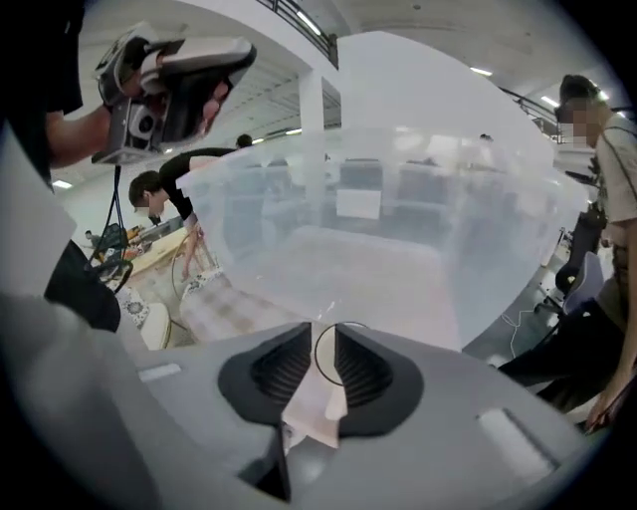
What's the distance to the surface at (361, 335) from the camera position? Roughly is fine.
3 inches
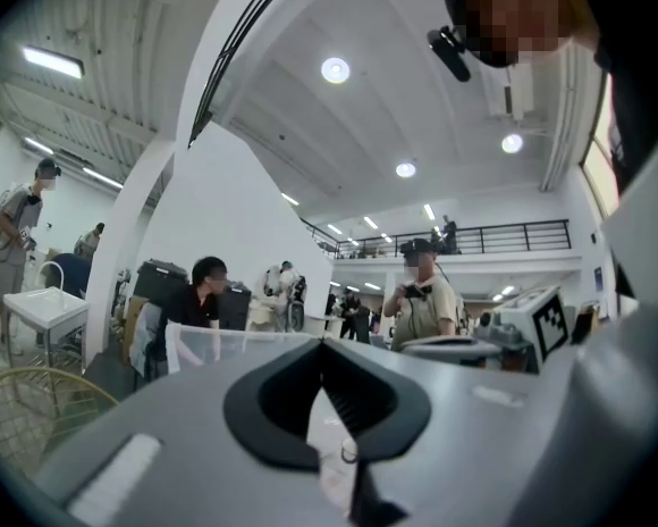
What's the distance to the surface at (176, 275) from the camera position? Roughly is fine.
57 inches
